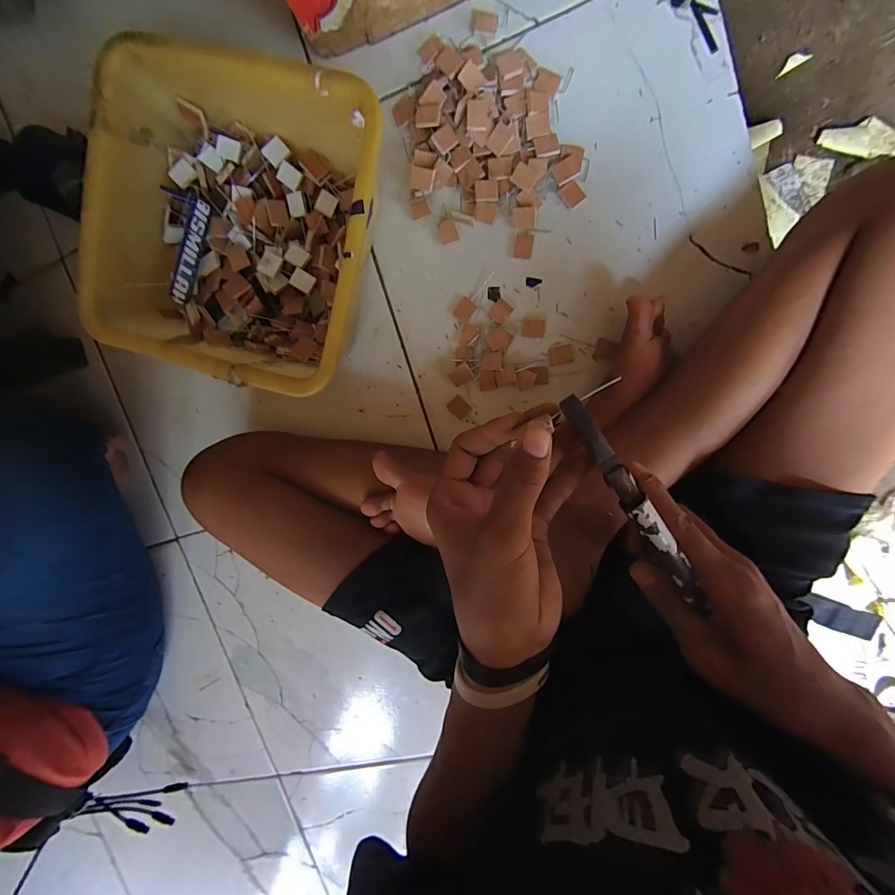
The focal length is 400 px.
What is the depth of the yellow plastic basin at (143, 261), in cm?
39.1
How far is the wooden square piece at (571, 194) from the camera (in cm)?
41.9
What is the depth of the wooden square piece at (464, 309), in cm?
45.4
